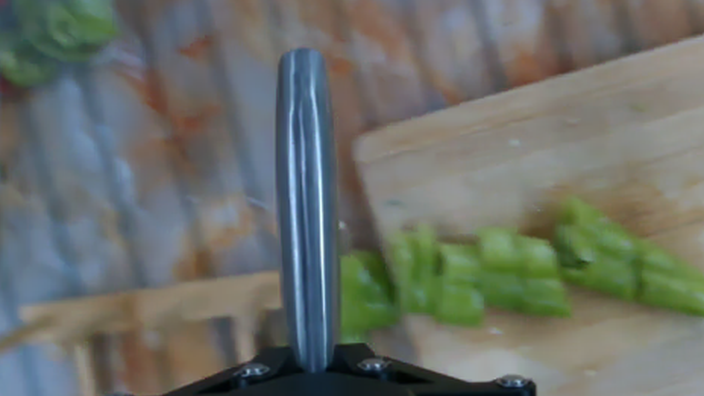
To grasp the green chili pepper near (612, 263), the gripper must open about 3.5 cm.
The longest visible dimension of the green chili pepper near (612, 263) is 9.2 cm.
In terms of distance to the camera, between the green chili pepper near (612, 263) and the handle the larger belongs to the green chili pepper.
